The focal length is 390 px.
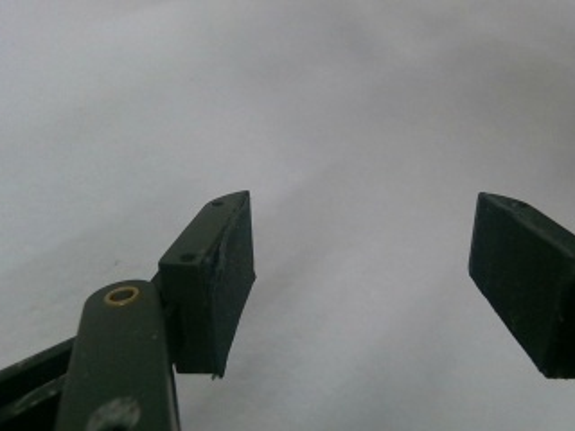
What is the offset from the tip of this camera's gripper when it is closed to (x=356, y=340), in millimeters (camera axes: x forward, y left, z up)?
(39, -7, -42)

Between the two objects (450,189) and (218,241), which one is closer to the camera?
(218,241)

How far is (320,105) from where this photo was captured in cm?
19.4

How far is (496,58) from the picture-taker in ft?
0.804

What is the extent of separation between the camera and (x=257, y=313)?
0.147 m

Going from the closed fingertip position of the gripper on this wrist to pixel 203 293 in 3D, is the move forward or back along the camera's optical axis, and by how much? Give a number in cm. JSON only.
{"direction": "back", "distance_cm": 3.9}

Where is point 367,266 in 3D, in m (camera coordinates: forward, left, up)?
(0.164, -0.034, -0.022)

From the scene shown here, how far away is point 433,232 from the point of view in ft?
0.584

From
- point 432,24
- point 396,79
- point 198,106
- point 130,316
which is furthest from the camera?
point 432,24

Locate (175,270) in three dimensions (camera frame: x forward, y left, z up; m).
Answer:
(0.072, 0.020, -0.010)

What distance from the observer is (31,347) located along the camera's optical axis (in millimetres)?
128

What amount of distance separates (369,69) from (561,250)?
0.552 feet

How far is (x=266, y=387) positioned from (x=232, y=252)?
0.235ft

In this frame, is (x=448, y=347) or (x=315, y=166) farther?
(x=315, y=166)

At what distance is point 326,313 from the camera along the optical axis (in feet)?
0.499

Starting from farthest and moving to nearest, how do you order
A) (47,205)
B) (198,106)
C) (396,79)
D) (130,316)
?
(396,79), (198,106), (47,205), (130,316)

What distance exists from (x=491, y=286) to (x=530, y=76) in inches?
8.69

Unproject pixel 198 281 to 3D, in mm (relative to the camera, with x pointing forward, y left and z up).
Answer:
(72, 16, -12)

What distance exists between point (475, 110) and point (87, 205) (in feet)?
0.673

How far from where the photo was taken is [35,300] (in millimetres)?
133

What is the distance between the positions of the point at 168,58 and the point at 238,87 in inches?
1.34

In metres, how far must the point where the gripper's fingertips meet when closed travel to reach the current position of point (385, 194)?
0.076

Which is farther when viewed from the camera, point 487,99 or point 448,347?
point 487,99

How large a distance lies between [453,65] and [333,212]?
0.450 feet

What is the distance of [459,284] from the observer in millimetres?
170

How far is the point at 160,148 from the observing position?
0.165m

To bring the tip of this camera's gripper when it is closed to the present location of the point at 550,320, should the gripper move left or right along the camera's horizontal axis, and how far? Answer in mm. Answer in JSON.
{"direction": "right", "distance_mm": 30}
